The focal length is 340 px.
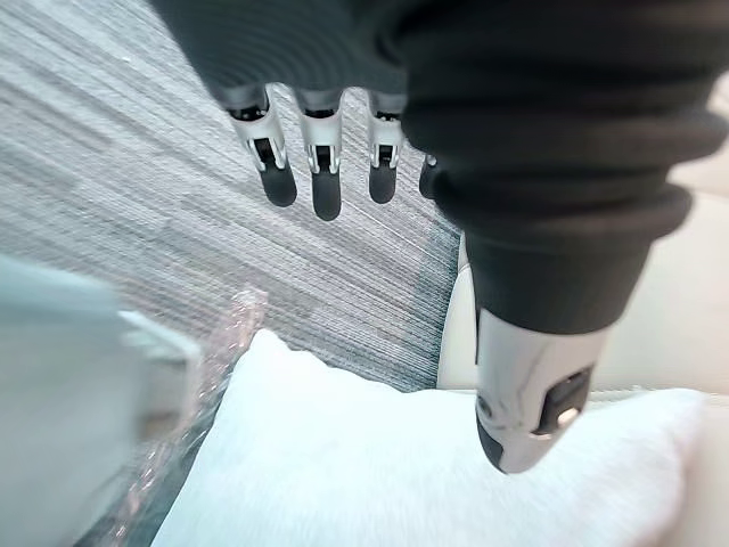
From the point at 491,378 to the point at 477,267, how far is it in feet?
0.096

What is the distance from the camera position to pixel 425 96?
54mm

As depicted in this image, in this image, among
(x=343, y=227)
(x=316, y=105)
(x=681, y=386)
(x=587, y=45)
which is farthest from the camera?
(x=343, y=227)

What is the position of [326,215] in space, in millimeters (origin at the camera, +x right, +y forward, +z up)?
(-26, 186, 37)

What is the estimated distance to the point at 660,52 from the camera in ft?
0.138

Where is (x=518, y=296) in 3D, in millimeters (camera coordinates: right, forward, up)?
(26, 62, -2)

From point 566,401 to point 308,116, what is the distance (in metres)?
0.133

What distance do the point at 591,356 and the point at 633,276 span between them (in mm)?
18

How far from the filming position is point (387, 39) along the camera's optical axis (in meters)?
0.053

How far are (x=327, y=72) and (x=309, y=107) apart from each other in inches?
2.77

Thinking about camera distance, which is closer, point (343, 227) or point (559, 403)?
point (559, 403)

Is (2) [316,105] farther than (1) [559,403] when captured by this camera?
Yes

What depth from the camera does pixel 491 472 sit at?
19.8cm

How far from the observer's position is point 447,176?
0.200ft

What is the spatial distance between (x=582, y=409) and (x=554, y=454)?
0.518 feet

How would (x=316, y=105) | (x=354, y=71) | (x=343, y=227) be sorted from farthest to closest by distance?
(x=343, y=227), (x=316, y=105), (x=354, y=71)

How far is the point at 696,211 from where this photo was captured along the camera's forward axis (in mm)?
287

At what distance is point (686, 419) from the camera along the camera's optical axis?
0.730 feet

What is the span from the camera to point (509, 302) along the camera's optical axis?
64 millimetres

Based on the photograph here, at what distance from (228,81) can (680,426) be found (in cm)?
30.7

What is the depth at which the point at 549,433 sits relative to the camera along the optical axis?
0.275ft

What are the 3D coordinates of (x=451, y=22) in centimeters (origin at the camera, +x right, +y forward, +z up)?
(1.0, 4.6, 3.5)

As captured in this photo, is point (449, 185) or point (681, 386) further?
point (681, 386)
